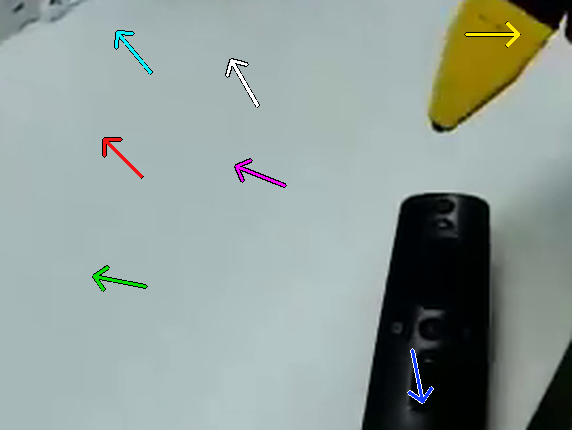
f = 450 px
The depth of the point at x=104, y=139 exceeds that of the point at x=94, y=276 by 97 mm.
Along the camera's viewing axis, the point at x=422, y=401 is 106 mm out.
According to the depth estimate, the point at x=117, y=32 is 513 mm from the camera.
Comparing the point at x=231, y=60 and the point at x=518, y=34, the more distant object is the point at x=231, y=60.
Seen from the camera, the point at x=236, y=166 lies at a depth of 249 mm.
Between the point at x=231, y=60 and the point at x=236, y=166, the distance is 149 mm.
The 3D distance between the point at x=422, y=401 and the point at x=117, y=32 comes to 561 mm.
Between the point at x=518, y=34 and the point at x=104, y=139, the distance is 282 mm.
